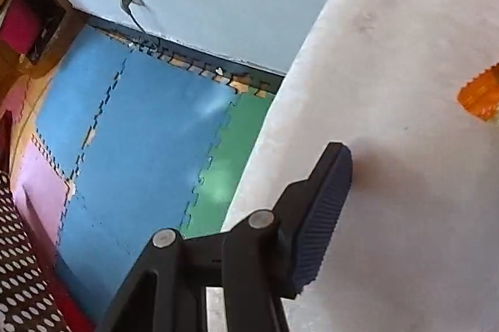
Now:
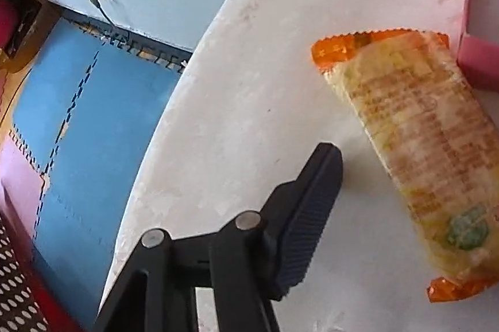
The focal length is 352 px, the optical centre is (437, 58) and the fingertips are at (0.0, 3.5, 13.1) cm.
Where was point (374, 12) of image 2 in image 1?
[498, 23]
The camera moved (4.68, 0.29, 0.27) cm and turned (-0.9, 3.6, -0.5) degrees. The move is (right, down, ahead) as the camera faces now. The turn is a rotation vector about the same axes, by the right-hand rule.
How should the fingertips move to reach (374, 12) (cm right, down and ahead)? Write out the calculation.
In image 1: (498, 23)
Lens distortion: small
Corrected for the turn = (498, 23) rotated by (0.9, -3.6, 0.5) degrees = (476, 18)
Shift in x = 476 - 374 = 102 px
Pixels from centre = 476 - 437 = 39 px
Depth = (focal length × move right - pixels from centre × move ahead) / shift = (352 × 4.68 - 39 × 0.27) / 102 = (1647.36 - 10.53) / 102 = 1636.83 / 102 = 16.0 cm
Right of the camera = (x - centre x) × depth / focal length = (374 - 437) × 16.0 / 352 = -2.9 cm
Down from the camera = (y - centre y) × depth / focal length = (12 - 58) × 16.0 / 352 = -2.1 cm
Offset = (right, down, depth) - fingertips = (-2.9, -2.1, 16.0) - (0.0, 3.5, 13.1) = (-2.9, -5.6, 2.9) cm
If I closed now, would that point be between the fingertips? no
